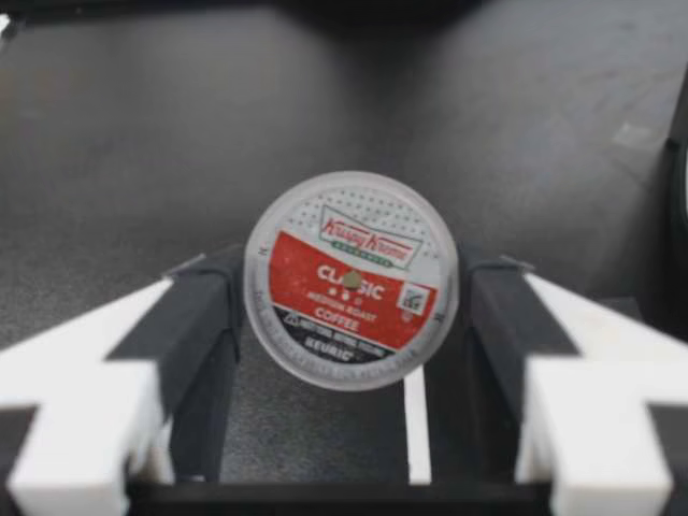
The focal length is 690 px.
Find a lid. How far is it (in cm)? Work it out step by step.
Location: (352, 269)
Edge pixels: (351, 172), (351, 390)
Size in pixels = 390 − 172 = 218 px
True size ≈ 3.8 cm
Depth = focal length × true size ÷ size in pixels = 690 × 3.8 ÷ 218 = 12.0 cm
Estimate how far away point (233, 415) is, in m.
0.328
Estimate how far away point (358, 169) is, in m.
0.427
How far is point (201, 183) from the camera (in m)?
0.430
